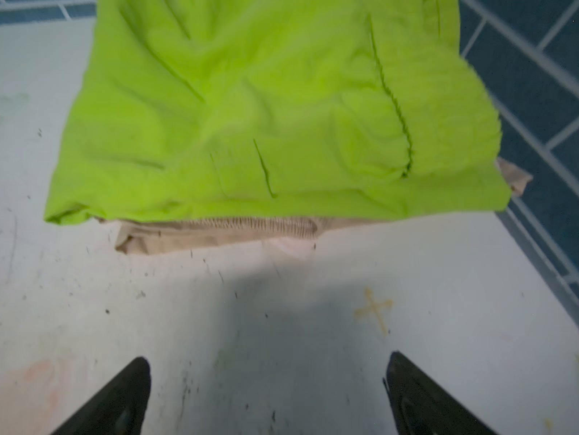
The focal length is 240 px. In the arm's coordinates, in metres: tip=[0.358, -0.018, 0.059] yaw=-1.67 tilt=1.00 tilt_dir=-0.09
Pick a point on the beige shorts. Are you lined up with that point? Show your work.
Beige shorts: at (211, 233)
Going straight down, the gripper lands at: (261, 370)
Gap right in the image ≈ -0.034 m
Gap up in the image ≈ 0.076 m
Image right, in the arm's axes = (cos(yaw), sin(yaw)) = (cos(-1.67), sin(-1.67)) = (-0.099, -0.995)
Image up, in the arm's axes = (-sin(yaw), cos(yaw)) = (0.995, -0.099)
Move = gap right × image right + gap up × image up = -0.034 × (-0.099, -0.995) + 0.076 × (0.995, -0.099) = (0.079, 0.026) m
Target = tip + move = (0.358, -0.018) + (0.079, 0.026) = (0.437, 0.008) m
Length of the move = √(0.079² + 0.026²) = 0.083 m
Lined up (within 0.02 m)? 0.083 ≥ 0.02, so no
